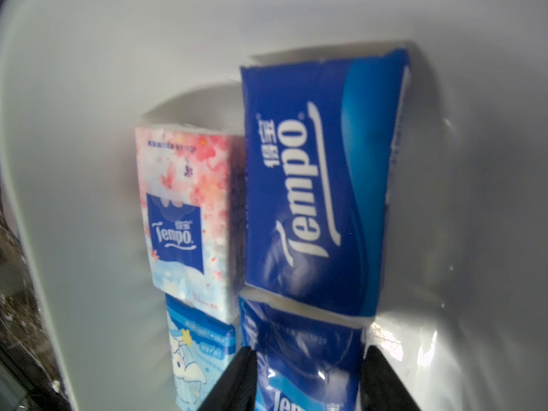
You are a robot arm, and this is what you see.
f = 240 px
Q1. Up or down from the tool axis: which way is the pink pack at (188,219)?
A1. up

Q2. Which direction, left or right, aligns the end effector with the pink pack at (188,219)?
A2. left

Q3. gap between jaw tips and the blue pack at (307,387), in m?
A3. 0.010

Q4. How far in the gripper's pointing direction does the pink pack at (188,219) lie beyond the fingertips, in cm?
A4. 2.2

